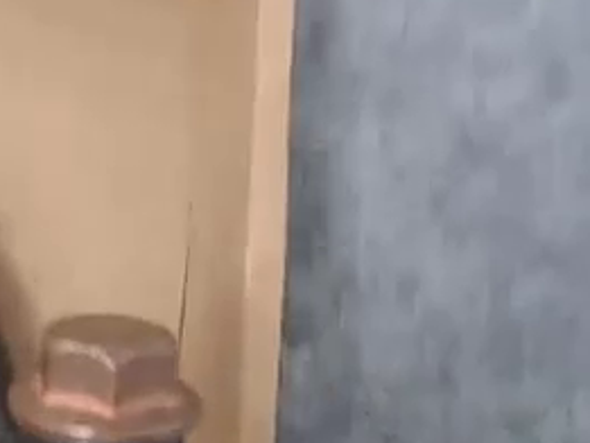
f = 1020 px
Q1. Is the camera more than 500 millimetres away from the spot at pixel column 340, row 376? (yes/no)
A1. No.

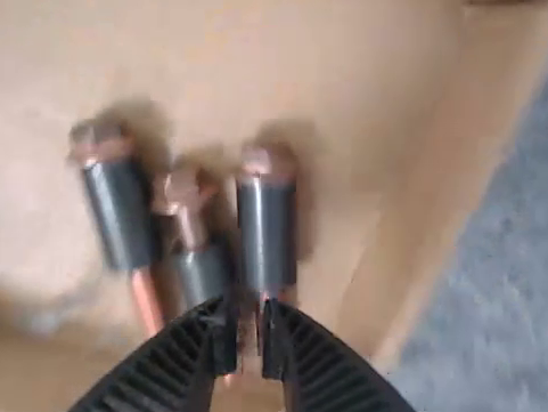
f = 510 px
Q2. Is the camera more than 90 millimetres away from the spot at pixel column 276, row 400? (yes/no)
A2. Yes.

